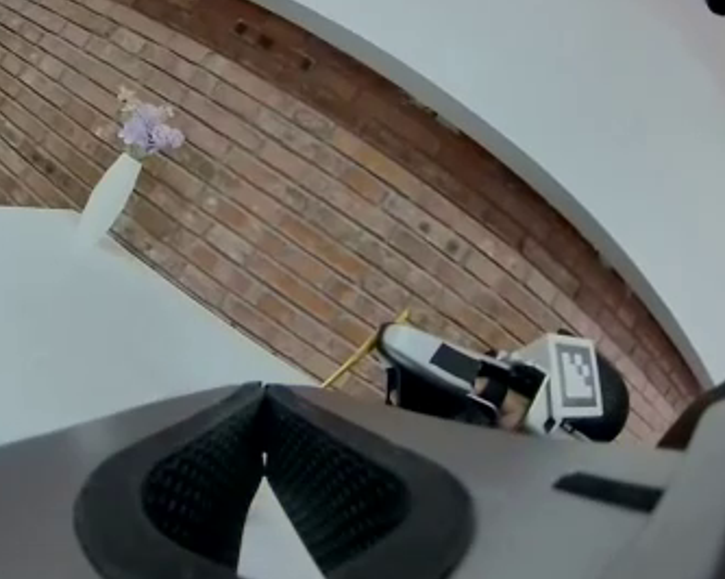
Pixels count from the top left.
Depth reading at the spot at pixel (249, 46)?
=> about 635 millimetres
Depth reading at the spot at pixel (205, 199)?
=> about 691 millimetres
Depth reading at the spot at pixel (96, 94)?
=> about 570 millimetres
Depth reading at the spot at pixel (445, 310)?
=> about 865 millimetres
Depth reading at the spot at pixel (247, 55)?
=> about 639 millimetres
